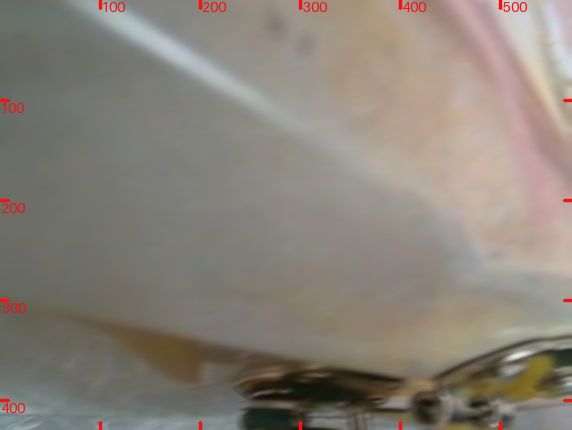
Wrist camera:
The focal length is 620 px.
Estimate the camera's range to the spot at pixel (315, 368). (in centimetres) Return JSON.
{"answer_cm": 7.7}

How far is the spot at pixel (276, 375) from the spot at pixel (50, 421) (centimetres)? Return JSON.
{"answer_cm": 13.0}

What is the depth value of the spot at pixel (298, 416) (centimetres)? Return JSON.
{"answer_cm": 7.6}

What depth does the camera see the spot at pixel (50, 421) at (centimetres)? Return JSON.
{"answer_cm": 18.0}

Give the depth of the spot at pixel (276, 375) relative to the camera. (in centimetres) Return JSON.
{"answer_cm": 7.8}

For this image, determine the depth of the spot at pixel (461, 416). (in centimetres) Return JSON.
{"answer_cm": 9.3}

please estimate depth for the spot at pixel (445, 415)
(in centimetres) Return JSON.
{"answer_cm": 8.7}

